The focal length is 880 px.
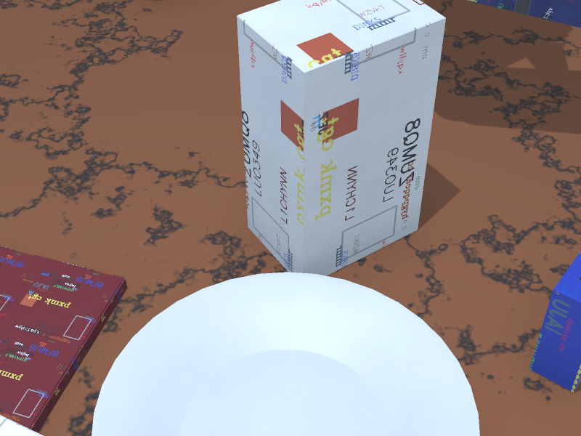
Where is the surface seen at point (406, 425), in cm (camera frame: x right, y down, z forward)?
(6.2, 11.2, 47.6)

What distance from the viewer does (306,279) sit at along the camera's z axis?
1.744ft

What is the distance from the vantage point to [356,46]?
1.509 ft

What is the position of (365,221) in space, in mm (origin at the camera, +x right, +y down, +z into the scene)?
(47, 2, 552)

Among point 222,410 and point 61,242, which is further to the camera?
point 61,242

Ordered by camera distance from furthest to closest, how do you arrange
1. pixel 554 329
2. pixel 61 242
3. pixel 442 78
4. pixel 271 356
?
pixel 442 78 → pixel 61 242 → pixel 271 356 → pixel 554 329

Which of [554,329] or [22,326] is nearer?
[554,329]

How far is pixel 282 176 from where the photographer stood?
515 mm

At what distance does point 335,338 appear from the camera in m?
0.517

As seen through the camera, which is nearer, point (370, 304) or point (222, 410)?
point (222, 410)

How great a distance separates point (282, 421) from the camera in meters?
0.482

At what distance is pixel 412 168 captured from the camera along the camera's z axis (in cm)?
54.7

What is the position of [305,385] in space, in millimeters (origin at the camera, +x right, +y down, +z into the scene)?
(8, 95, 499)

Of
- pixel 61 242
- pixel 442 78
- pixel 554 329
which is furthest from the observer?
pixel 442 78

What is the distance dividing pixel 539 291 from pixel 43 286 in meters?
0.309

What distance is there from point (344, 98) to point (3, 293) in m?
0.243

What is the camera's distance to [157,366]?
495 millimetres

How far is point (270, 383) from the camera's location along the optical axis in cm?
50.0

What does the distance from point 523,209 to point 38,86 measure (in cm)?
39.4

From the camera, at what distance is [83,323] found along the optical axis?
524 millimetres

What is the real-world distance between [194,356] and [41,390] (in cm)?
8.6

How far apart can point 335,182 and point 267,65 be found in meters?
0.080

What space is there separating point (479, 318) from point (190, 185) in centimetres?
22.3
